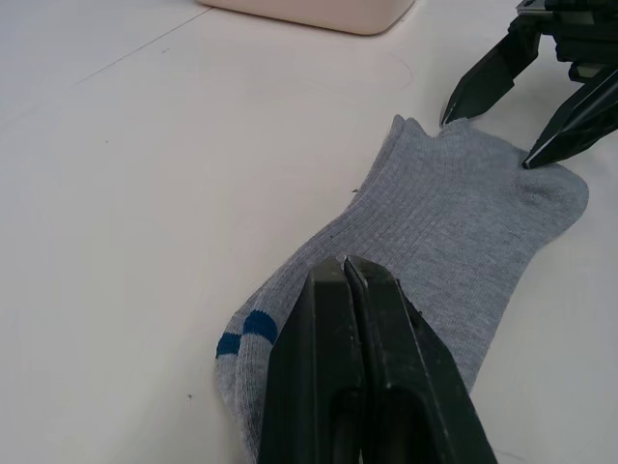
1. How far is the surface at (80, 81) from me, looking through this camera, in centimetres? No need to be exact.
Roughly 28 cm
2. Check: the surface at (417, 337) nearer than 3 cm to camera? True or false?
False
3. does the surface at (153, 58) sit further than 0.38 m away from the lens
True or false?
False
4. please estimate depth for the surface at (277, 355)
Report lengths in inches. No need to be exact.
Roughly 3 in
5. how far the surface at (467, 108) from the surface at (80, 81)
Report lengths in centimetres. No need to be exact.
Roughly 27 cm
